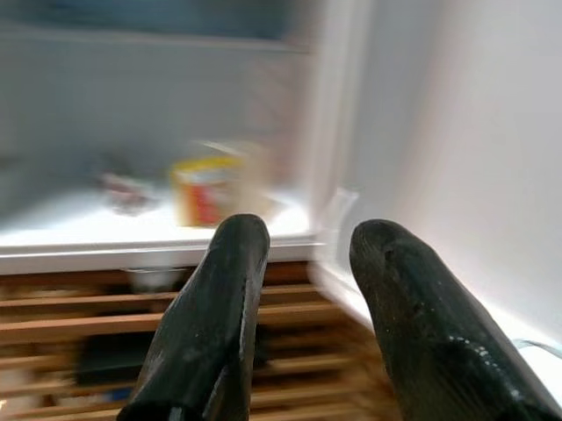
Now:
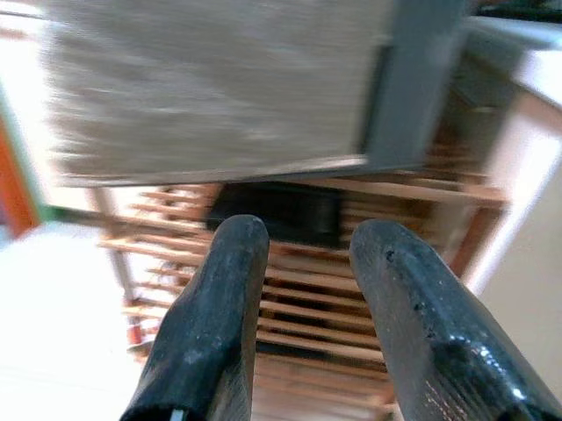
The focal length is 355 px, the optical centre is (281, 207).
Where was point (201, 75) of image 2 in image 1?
out of view
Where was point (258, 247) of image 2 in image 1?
on the gripper
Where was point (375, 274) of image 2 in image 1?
on the gripper
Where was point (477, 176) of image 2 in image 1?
hidden
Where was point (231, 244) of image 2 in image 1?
on the gripper
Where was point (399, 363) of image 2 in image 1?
on the gripper
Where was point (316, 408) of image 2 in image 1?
out of view
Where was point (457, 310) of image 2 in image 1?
on the gripper
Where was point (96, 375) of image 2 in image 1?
out of view
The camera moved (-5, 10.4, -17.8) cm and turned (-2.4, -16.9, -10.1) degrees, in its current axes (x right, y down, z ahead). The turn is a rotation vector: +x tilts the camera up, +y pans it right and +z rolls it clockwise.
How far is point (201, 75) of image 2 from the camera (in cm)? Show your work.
In image 1: out of view, so can't triangulate
Depth by eye ≈ 35.9 cm
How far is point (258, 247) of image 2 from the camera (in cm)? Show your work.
In image 1: it moves with the camera, so can't triangulate
Depth by eye ≈ 8.4 cm
